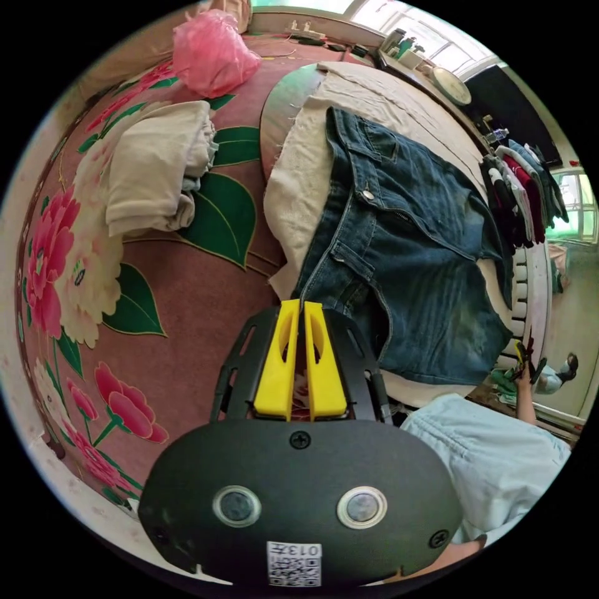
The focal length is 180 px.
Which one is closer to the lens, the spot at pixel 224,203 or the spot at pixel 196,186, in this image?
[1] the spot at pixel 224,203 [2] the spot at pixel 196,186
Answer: 2
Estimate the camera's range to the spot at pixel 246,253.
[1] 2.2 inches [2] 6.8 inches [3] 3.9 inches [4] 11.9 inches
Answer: 4
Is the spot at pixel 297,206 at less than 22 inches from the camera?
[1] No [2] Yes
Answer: 2
